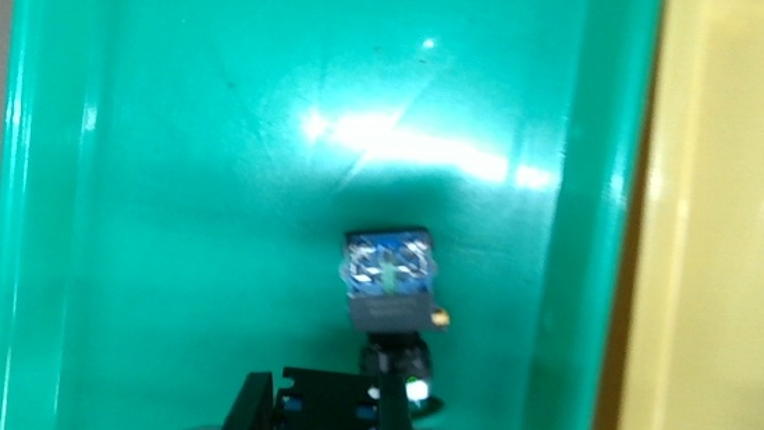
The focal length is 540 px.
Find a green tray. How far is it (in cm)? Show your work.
Location: (263, 64)
Edge pixels: (0, 192), (629, 192)
Size in pixels = 629 - 0 = 629 px
Physical size ≈ 25.1 cm
Depth = focal length × physical size / size in pixels = 540 × 25.1 / 629 = 21.5 cm
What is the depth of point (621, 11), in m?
0.206
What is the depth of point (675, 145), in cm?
19.6
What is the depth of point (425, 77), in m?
0.229
